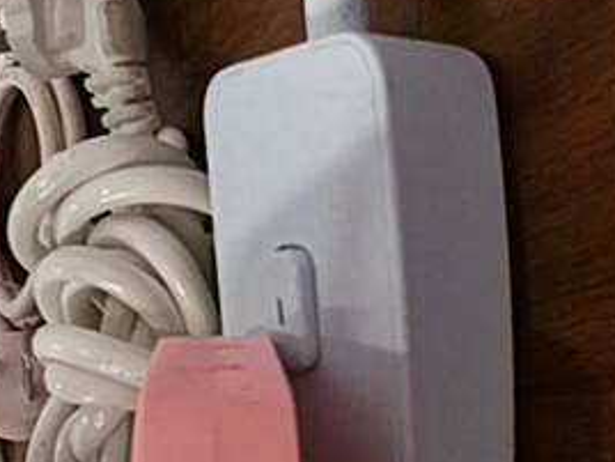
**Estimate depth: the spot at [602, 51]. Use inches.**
4.0 in.

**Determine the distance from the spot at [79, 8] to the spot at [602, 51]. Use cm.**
12.2 cm.

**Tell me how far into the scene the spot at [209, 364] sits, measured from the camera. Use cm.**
8.6 cm.

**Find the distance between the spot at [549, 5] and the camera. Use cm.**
10.7 cm.

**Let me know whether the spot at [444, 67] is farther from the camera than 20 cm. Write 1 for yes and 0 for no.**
0

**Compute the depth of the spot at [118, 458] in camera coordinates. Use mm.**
166 mm.

